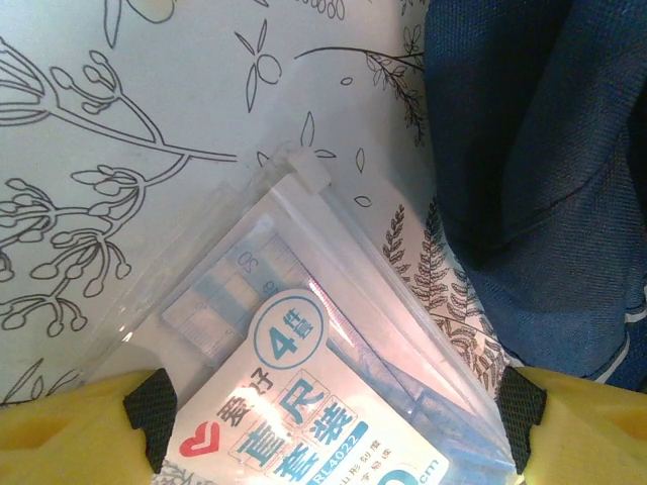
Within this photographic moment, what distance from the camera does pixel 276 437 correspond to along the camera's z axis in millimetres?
118

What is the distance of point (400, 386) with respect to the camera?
0.482 ft

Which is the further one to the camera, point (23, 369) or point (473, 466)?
point (473, 466)

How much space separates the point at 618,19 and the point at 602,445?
7.9 cm

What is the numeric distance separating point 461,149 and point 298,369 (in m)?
0.080

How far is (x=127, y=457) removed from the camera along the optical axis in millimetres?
77

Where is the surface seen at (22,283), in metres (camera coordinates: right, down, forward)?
(-0.059, 0.008, 0.075)

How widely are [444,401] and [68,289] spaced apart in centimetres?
14.6

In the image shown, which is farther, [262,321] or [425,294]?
[425,294]

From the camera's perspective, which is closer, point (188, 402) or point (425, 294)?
point (188, 402)

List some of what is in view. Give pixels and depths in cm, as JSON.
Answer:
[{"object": "packet", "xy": [302, 403], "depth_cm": 12.1}]

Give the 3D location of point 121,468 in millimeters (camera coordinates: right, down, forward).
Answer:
(-39, 43, 75)

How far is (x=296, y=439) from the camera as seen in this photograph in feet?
0.403

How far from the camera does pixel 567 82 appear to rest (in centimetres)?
8.6

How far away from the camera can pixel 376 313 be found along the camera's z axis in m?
0.132

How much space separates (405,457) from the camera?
0.157 meters

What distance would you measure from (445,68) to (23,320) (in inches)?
4.54

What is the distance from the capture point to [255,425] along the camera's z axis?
113mm
